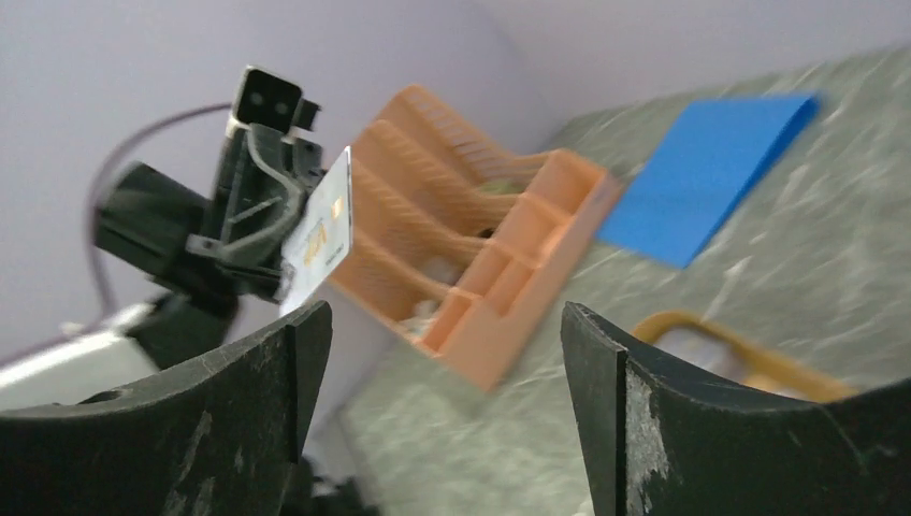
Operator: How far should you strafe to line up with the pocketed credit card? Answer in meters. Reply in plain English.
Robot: The left-right offset of the pocketed credit card with respect to the end effector is 0.060 meters to the left.
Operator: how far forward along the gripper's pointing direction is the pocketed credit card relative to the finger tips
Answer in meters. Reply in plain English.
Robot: The approach depth from the fingertips to the pocketed credit card is about 0.059 meters.
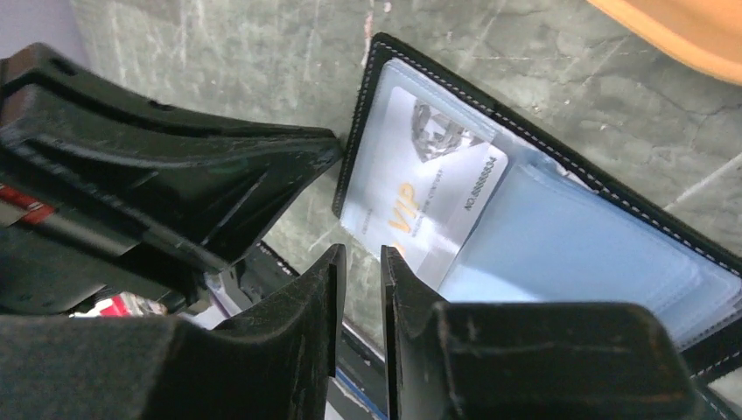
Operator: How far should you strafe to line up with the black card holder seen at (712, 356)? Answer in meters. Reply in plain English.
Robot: The left-right offset of the black card holder with respect to the end effector is 0.106 meters to the right.
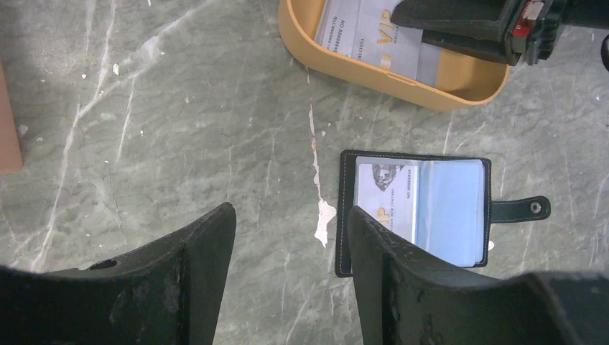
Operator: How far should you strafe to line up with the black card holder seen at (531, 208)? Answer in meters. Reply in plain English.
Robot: The left-right offset of the black card holder with respect to the end effector is 0.238 meters to the right.
